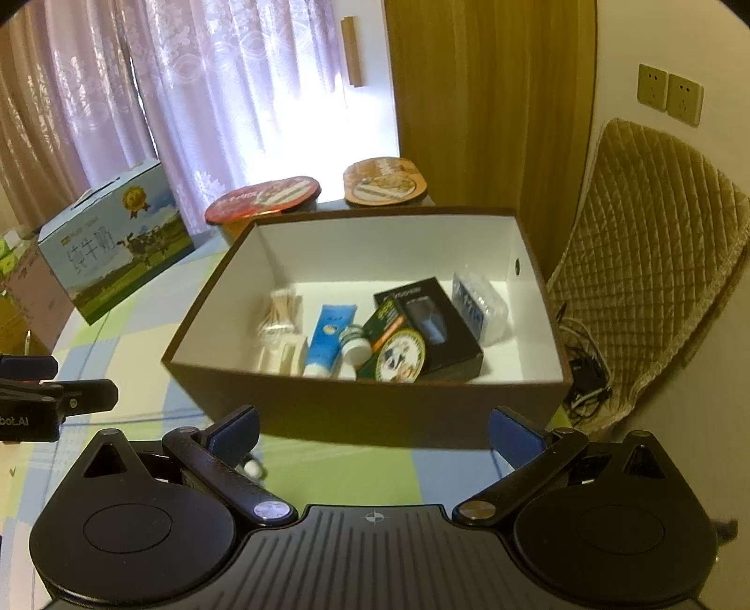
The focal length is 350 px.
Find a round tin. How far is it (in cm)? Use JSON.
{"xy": [399, 354], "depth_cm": 34.2}
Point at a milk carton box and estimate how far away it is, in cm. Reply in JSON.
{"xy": [113, 254], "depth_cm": 49.4}
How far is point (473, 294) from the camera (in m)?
0.37
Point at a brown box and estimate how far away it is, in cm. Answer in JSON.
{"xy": [375, 404], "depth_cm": 25.9}
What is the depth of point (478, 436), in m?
0.28
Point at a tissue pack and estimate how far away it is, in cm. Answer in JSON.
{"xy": [478, 301], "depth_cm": 36.8}
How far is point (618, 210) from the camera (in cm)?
59.0
